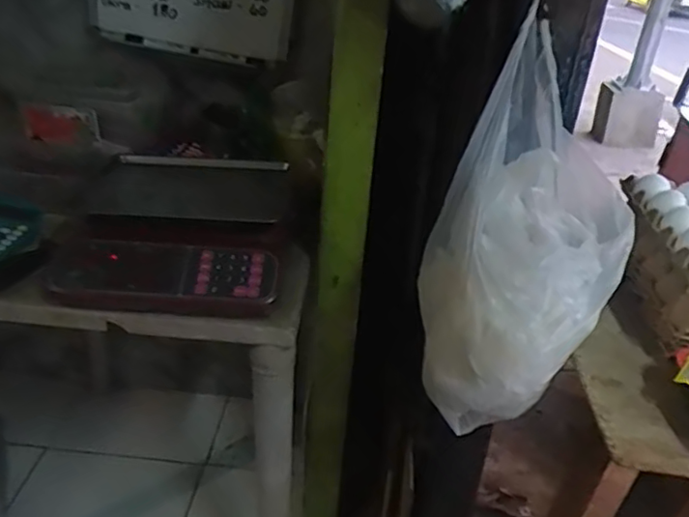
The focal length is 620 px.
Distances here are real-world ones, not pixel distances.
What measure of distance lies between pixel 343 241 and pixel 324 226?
0.125 ft

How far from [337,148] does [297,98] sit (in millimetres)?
320

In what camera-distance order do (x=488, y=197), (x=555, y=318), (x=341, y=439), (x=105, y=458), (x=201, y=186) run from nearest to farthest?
1. (x=555, y=318)
2. (x=488, y=197)
3. (x=201, y=186)
4. (x=341, y=439)
5. (x=105, y=458)

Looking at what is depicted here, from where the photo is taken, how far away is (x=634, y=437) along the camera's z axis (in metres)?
0.570

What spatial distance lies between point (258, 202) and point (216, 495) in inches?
28.27

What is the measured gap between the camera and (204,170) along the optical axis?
1.047m

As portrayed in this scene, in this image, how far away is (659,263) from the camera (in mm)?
732

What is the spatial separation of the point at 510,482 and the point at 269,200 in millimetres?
1034

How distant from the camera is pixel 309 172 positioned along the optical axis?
1.117 metres

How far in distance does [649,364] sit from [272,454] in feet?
1.879

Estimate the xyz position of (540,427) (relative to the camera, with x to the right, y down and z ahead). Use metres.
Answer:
(0.541, 0.467, 1.700)

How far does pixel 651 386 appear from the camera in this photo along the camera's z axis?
24.81 inches

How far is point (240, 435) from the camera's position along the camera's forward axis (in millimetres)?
1576

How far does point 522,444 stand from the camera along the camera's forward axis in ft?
5.554

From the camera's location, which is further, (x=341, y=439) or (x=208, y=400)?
(x=208, y=400)

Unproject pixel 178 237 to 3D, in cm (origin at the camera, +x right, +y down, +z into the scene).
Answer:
(-23.9, -3.1, 88.5)

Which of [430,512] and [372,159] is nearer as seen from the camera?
[372,159]

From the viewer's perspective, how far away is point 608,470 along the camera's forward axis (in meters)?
0.756

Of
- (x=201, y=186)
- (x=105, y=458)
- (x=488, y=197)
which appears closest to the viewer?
(x=488, y=197)

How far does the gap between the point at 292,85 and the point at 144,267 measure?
1.649 ft

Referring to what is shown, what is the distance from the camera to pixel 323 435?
117.5cm

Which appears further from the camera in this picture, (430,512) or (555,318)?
(430,512)

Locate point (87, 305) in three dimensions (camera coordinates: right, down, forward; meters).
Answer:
(-0.353, 0.065, 0.844)
